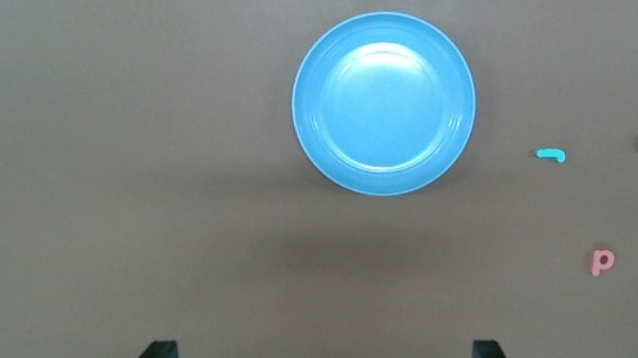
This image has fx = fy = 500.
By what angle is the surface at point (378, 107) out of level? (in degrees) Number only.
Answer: 2
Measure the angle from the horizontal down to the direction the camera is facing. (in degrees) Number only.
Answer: 78
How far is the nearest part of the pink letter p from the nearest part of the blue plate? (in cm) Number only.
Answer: 21
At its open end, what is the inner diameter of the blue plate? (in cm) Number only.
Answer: 18
